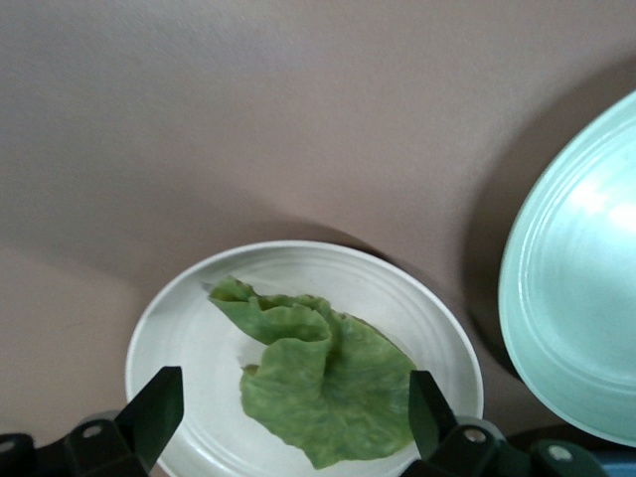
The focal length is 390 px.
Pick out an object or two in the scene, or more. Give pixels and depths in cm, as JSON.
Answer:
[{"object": "lettuce", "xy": [324, 393], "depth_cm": 22.0}, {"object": "beige plate", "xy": [189, 307], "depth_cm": 21.2}]

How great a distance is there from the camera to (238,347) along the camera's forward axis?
0.739ft

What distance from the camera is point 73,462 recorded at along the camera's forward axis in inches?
3.65

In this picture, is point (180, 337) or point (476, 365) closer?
point (476, 365)

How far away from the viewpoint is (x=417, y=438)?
0.13 metres

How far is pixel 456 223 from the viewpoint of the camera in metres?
0.20

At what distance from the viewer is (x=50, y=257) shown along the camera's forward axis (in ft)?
0.73

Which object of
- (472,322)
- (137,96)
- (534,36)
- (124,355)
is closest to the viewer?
(534,36)

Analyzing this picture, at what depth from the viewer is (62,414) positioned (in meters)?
0.26

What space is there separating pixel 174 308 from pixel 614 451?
26.8 centimetres

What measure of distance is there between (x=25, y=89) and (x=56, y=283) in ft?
0.35

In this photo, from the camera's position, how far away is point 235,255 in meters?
0.19

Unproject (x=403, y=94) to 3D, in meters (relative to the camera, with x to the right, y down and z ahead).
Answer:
(0.039, -0.070, 0.182)

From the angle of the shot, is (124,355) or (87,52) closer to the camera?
(87,52)

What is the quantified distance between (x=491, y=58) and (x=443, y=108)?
29 millimetres

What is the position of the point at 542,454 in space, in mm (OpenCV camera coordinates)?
(55, 53, 95)

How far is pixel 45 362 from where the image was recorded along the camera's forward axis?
247 mm

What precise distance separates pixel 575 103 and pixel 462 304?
0.367ft
